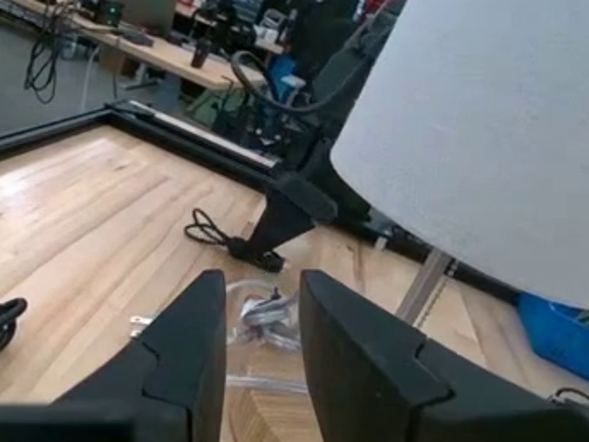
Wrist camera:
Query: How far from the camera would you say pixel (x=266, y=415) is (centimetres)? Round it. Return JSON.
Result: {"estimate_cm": 33}
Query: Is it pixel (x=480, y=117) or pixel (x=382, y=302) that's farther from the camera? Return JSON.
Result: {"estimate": "pixel (x=382, y=302)"}
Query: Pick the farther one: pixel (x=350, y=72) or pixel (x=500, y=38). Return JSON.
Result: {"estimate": "pixel (x=350, y=72)"}
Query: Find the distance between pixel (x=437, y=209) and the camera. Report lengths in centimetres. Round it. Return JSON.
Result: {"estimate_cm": 26}
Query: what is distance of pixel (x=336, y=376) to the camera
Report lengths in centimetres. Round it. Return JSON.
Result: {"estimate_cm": 9}
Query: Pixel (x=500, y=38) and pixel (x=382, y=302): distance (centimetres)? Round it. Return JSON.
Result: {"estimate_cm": 45}
